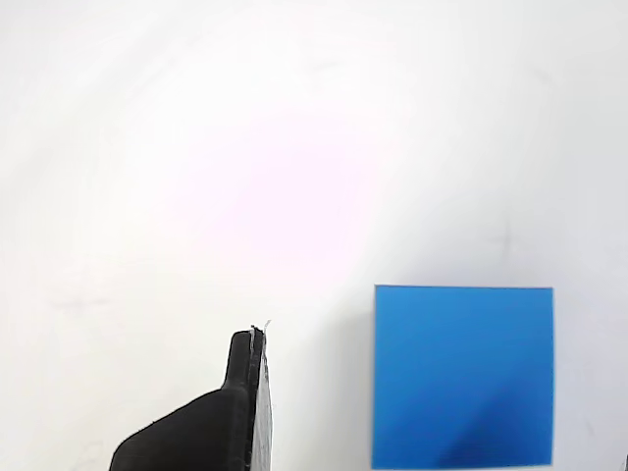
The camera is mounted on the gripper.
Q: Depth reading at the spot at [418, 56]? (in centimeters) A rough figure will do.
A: 24 cm
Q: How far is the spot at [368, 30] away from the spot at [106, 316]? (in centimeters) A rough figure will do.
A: 14 cm
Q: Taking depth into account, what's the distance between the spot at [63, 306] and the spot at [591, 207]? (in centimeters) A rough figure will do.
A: 19 cm
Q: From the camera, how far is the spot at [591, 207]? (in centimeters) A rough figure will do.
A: 23 cm
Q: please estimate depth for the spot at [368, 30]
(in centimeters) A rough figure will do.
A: 25 cm
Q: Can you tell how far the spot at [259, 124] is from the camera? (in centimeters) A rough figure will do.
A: 24 cm
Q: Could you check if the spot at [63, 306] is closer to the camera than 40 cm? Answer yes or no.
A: yes
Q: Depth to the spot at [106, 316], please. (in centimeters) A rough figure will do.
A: 23 cm
